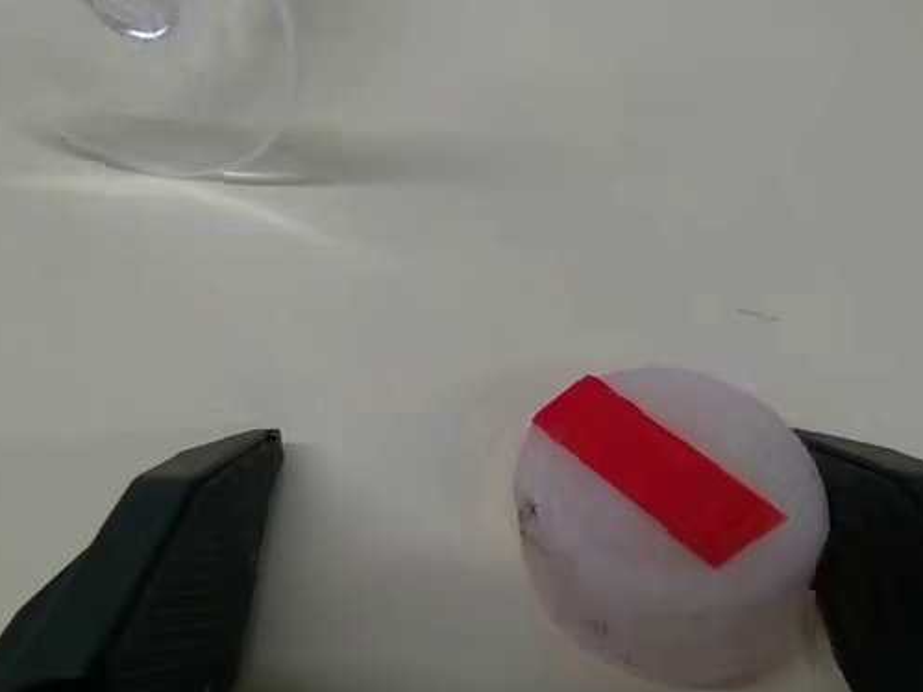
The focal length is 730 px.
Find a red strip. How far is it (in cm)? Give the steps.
Position in the image: (709, 507)
Edge pixels: (561, 395), (752, 542)
Apparent size = √((752 − 561)² + (542 − 395)²) = 241 px
Real size ≈ 2.6 cm
Distance = focal length × real size / apparent size = 730 × 2.6 / 241 = 7.9 cm
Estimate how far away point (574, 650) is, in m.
0.094
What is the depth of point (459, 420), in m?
0.114
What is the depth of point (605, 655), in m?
0.093
